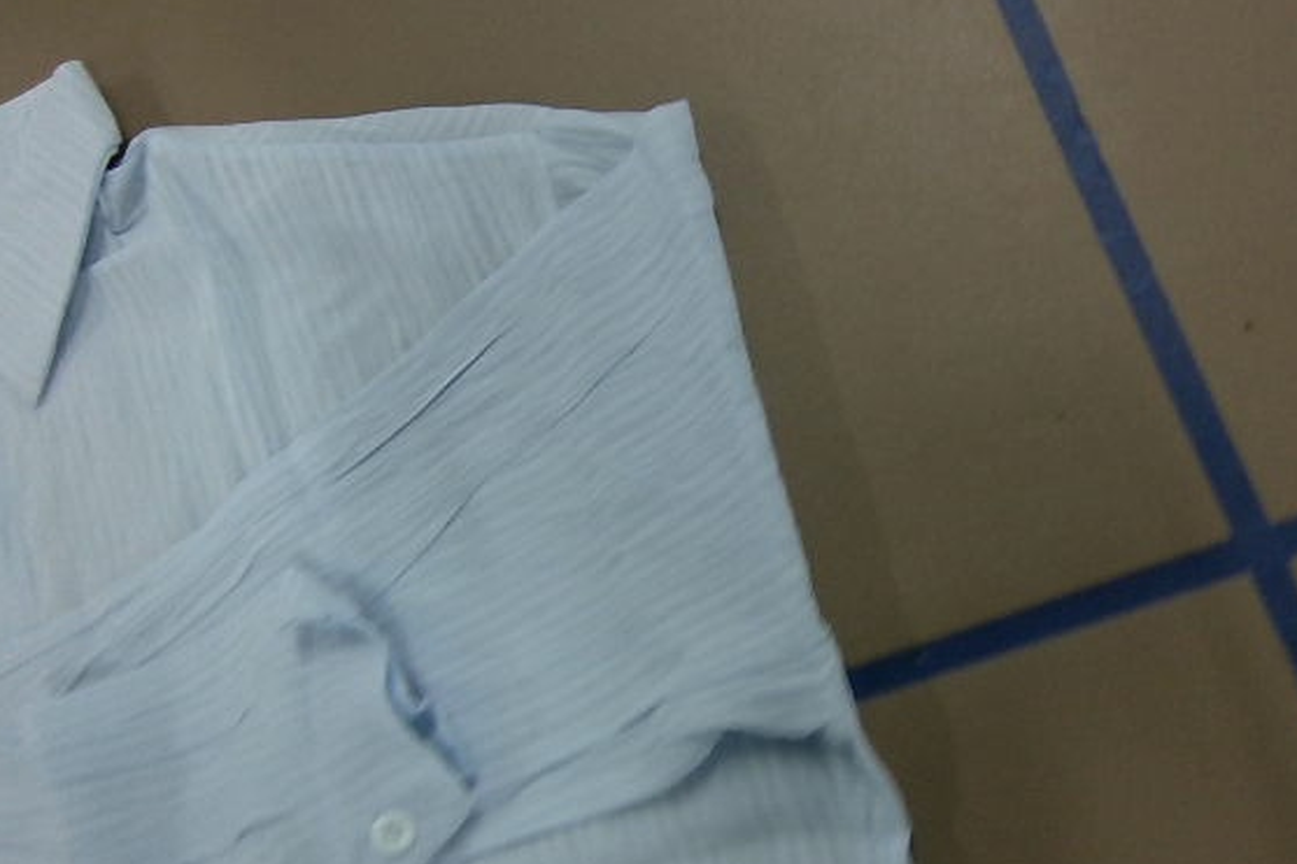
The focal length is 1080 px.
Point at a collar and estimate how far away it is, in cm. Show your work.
Position in the image: (52, 140)
Opposite edges: (50, 78), (50, 369)
Apparent size = 369 - 78 = 291 px
Physical size ≈ 10.9 cm
Depth = focal length · physical size / apparent size = 1080 · 10.9 / 291 = 40.5 cm
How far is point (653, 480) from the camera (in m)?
0.317
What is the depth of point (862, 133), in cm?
32.4
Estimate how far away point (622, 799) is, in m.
0.307
